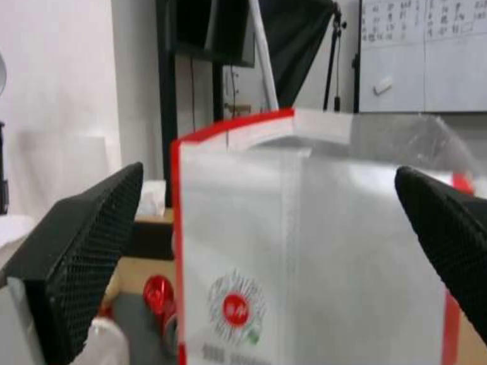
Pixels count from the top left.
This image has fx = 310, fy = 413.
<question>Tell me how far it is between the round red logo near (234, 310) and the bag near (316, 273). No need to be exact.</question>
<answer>They're about 6 cm apart.</answer>
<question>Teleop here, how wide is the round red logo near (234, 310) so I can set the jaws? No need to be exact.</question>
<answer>Roughly 2 cm.</answer>
